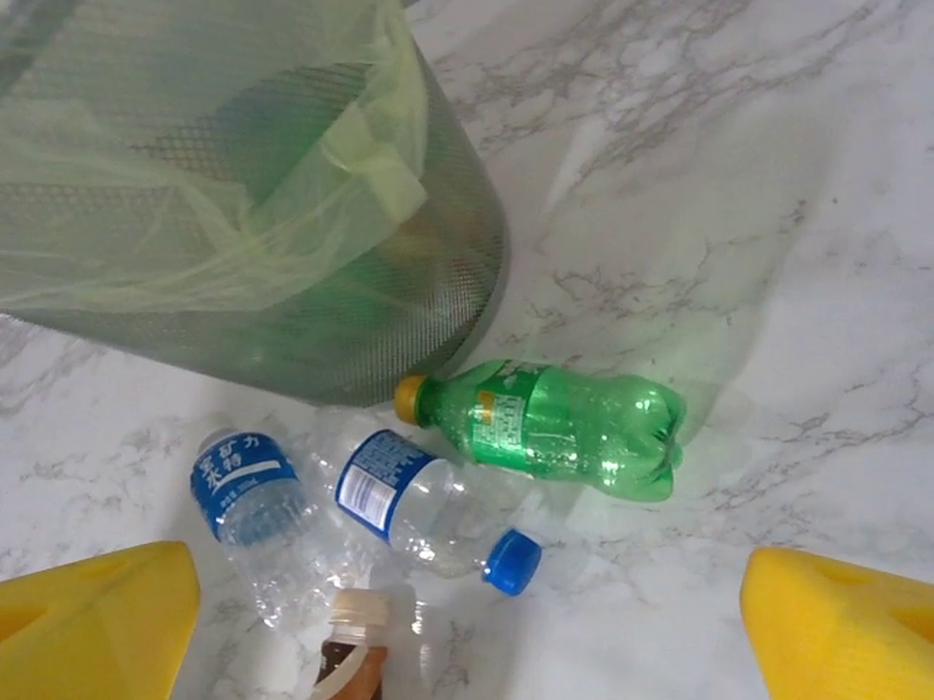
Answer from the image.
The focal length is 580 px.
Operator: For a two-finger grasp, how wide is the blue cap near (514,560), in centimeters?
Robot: Approx. 2.4 centimeters.
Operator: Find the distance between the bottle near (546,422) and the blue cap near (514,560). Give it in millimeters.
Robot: Approx. 72 millimeters.
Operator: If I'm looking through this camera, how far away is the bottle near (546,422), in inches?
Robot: Approx. 11.1 inches.
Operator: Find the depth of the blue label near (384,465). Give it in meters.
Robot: Approx. 0.316 meters.
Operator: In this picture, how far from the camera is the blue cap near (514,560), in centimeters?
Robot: Approx. 28.8 centimeters.
